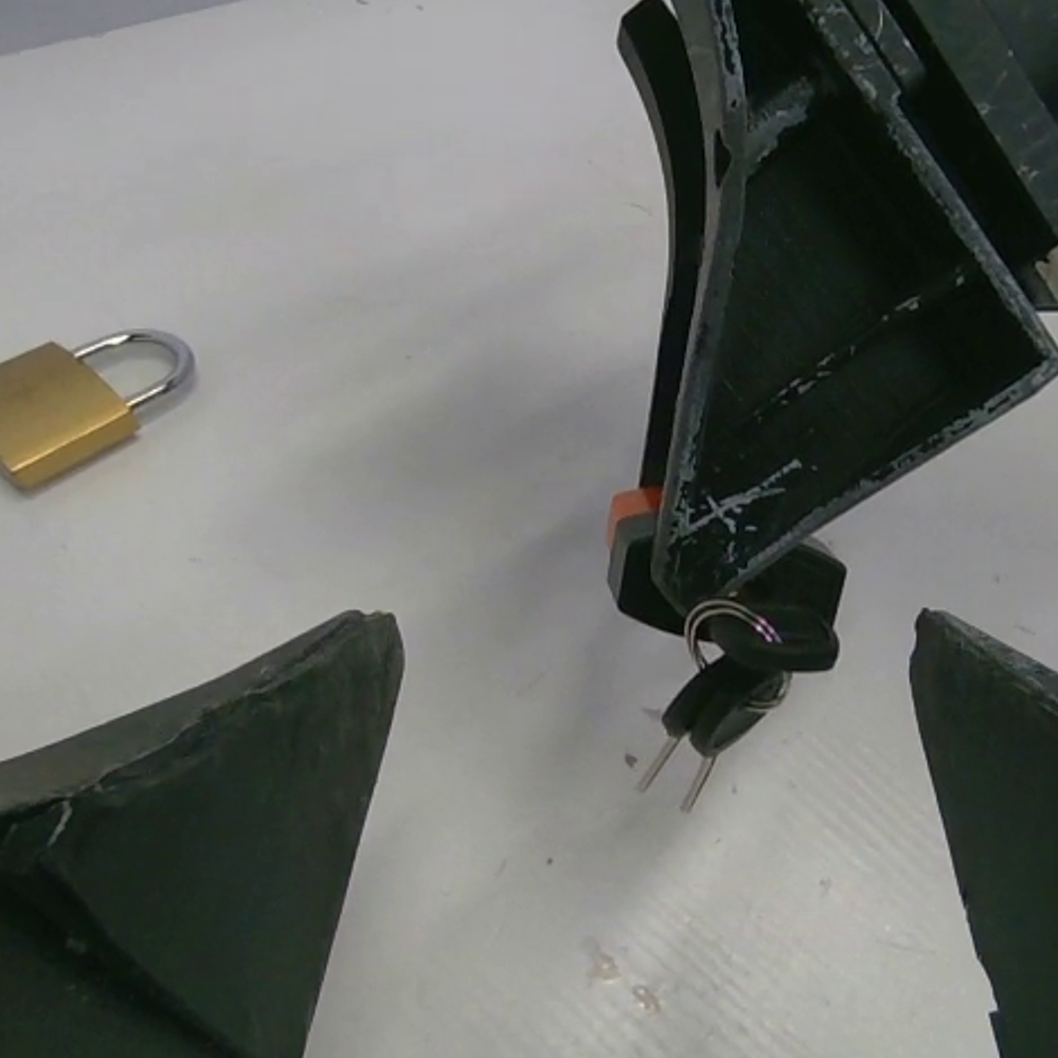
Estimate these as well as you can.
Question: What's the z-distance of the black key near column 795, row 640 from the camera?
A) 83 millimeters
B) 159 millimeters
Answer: B

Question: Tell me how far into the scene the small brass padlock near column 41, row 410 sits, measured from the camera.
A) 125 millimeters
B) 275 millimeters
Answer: B

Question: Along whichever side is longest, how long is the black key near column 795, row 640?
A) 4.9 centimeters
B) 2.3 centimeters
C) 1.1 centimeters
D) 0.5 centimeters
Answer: B

